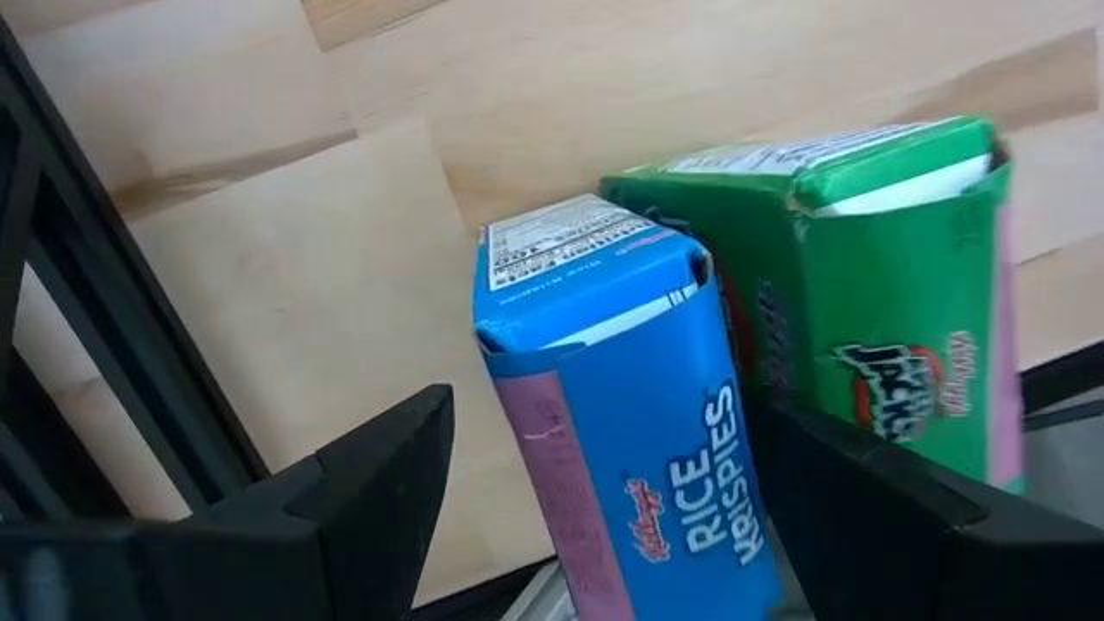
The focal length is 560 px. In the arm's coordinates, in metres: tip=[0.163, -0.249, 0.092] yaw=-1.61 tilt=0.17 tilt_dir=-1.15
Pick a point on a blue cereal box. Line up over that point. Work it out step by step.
Blue cereal box: pixel (630, 430)
Going straight down, the gripper lands at: (607, 412)
Error right in the picture: about -0.001 m
Error up in the picture: about 0.008 m (as if seen from straight overhead; perspective puts the point's pixel below the landing spot)
Picture right, in the arm's axes = (cos(yaw), sin(yaw)) = (cos(-1.61), sin(-1.61)) = (-0.039, -0.999)
Picture up, in the arm's axes = (-sin(yaw), cos(yaw)) = (0.999, -0.039)
Move = error right * picture right + error up * picture up = -0.001 * (-0.039, -0.999) + 0.008 * (0.999, -0.039) = (0.008, 0.001) m
New position = tip + move = (0.163, -0.249) + (0.008, 0.001) = (0.171, -0.248) m
Distance to move = sqrt(0.008^2 + 0.001^2) = 0.008 m
Lined up before the move (within 0.02 m)? 0.008 < 0.02, so yes
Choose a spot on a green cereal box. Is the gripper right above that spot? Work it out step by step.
Green cereal box: pixel (871, 328)
Going straight down, the gripper lands at: (607, 412)
Error right in the picture: about 0.041 m
Error up in the picture: about 0.021 m
Picture right, in the arm's axes = (cos(yaw), sin(yaw)) = (cos(-1.61), sin(-1.61)) = (-0.039, -0.999)
Picture up, in the arm's axes = (-sin(yaw), cos(yaw)) = (0.999, -0.039)
Move = error right * picture right + error up * picture up = 0.041 * (-0.039, -0.999) + 0.021 * (0.999, -0.039) = (0.019, -0.042) m
New position = tip + move = (0.163, -0.249) + (0.019, -0.042) = (0.182, -0.291) m
Distance to move = sqrt(0.019^2 + (-0.042)^2) = 0.046 m
Lined up (within 0.02 m)? 0.046 >= 0.02, so no
